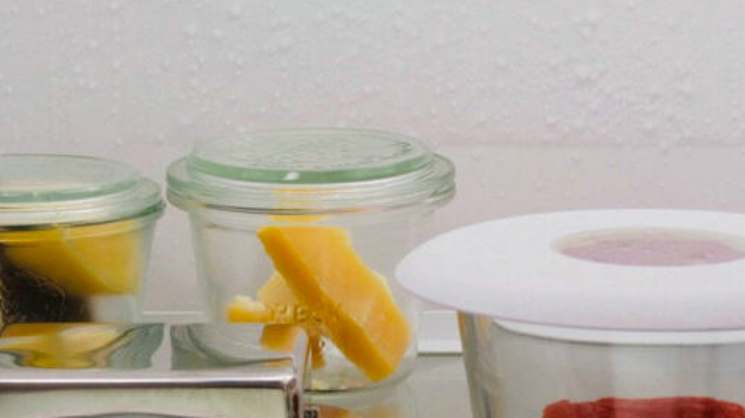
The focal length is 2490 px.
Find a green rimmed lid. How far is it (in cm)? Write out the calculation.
Position in the image: (310, 171)
Opposite edges: (168, 174), (453, 171)
Apparent size = √((453 − 168)² + (174 − 171)²) = 285 px
Actual size ≈ 11.0 cm
Depth = focal length × actual size ÷ apparent size = 2490 × 11.0 ÷ 285 = 96.1 cm
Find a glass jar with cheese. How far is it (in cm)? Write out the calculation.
Position in the image: (310, 243)
Opposite edges: (230, 135), (406, 370)
Apparent size = √((406 − 230)² + (370 − 135)²) = 294 px
Actual size ≈ 11.3 cm
Depth = focal length × actual size ÷ apparent size = 2490 × 11.3 ÷ 294 = 95.7 cm
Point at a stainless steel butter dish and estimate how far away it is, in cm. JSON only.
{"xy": [140, 417], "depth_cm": 86.5}
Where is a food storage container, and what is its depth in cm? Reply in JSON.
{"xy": [652, 355], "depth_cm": 84.1}
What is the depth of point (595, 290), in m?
0.810
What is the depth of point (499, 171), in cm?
107.6
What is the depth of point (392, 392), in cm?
99.2
